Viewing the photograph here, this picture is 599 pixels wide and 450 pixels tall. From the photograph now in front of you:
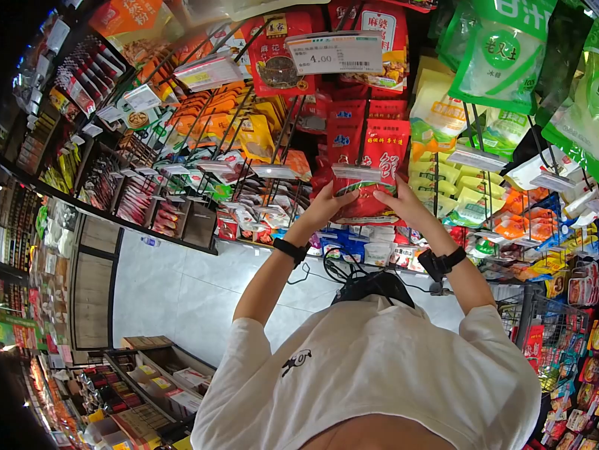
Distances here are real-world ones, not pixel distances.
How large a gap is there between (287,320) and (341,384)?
51.07 inches

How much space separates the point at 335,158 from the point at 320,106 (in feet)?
0.676

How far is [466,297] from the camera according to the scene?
31.3 cm

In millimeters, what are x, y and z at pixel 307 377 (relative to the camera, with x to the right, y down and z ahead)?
(3, 174, 224)

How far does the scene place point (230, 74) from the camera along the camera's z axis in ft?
0.683

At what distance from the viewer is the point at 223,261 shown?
5.417 ft

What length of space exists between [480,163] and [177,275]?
2.045 meters

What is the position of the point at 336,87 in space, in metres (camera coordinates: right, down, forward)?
(0.082, -0.345, 0.501)

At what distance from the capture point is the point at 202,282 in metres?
1.638

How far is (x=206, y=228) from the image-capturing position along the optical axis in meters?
1.667

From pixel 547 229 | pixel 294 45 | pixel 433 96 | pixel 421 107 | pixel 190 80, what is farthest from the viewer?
pixel 547 229

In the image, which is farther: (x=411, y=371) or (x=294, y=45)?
(x=411, y=371)

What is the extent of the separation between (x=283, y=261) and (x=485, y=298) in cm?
37.4

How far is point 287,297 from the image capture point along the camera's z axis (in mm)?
1453

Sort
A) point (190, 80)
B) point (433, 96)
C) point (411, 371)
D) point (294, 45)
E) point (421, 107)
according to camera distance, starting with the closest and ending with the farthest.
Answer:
point (294, 45) → point (411, 371) → point (190, 80) → point (433, 96) → point (421, 107)

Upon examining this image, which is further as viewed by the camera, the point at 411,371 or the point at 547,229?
the point at 547,229

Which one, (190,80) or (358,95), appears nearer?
(190,80)

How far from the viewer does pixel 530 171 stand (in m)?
0.334

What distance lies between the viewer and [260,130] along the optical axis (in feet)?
1.770

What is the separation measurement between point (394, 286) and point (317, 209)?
10.29 inches

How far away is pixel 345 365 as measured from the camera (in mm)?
233

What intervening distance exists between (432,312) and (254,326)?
1.311 meters

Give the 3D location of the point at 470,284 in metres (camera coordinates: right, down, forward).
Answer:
(0.295, 0.105, 0.311)
